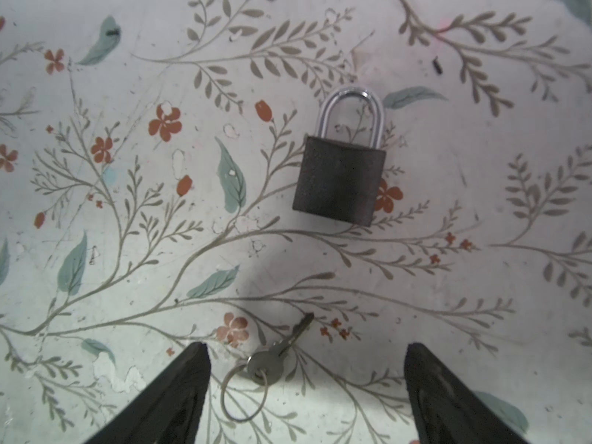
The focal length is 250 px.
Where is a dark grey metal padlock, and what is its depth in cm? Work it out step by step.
Pixel: (339, 178)
Edges: (330, 218), (358, 87)
Size in pixels = √((358 - 330)² + (218 - 87)²) = 134 px
Real size ≈ 5.3 cm
Distance from the camera = focal length · real size / size in pixels = 250 · 5.3 / 134 = 9.9 cm
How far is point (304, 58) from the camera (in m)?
0.108
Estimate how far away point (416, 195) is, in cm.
10.3
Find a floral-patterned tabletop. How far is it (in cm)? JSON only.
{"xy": [70, 192], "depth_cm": 12.5}
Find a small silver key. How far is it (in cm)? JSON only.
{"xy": [266, 365], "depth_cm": 11.3}
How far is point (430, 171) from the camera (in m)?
0.102
